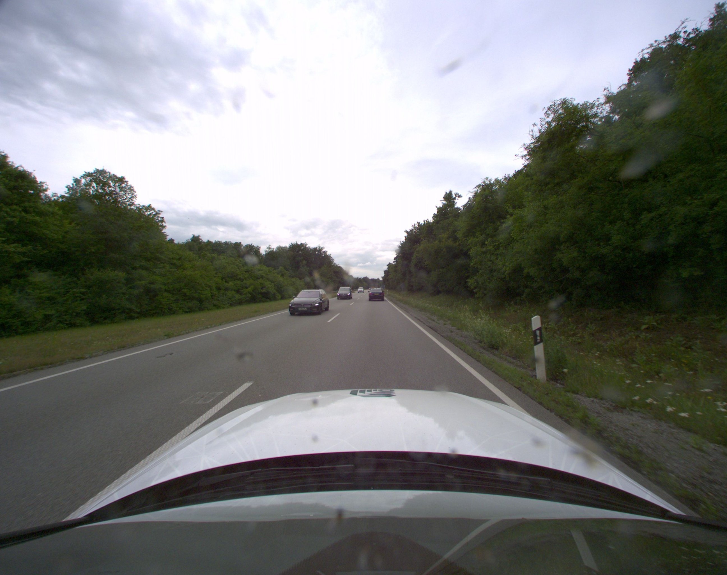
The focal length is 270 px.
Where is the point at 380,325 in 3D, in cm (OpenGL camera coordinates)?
(48, -155, -1091)

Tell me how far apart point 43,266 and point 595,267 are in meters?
30.7

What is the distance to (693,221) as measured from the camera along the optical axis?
615cm

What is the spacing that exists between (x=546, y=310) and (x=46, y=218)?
30173 millimetres

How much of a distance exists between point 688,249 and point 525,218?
7.51 meters

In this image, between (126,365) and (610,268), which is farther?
(610,268)

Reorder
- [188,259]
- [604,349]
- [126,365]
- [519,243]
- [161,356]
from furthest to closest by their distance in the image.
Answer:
[188,259]
[519,243]
[604,349]
[161,356]
[126,365]

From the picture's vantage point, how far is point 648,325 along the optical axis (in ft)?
21.7

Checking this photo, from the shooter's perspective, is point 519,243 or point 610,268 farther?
point 519,243

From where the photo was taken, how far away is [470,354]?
5983 millimetres

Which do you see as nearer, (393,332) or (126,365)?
(126,365)

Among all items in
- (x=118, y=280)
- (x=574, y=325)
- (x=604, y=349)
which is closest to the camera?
(x=604, y=349)

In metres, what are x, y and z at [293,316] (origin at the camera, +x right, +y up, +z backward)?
(-4.13, -1.64, -14.93)

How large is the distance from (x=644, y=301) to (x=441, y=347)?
6.03 metres

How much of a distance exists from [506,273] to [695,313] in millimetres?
6846

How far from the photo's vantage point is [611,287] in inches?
307

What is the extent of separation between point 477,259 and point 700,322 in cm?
1091

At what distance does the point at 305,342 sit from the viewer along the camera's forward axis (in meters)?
7.64

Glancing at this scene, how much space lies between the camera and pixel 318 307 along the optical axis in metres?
16.6

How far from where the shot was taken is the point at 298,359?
5740 millimetres

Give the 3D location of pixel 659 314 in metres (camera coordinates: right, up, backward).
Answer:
(7.25, -0.69, -6.77)

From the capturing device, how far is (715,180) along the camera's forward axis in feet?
18.7

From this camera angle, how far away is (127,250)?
1949 centimetres
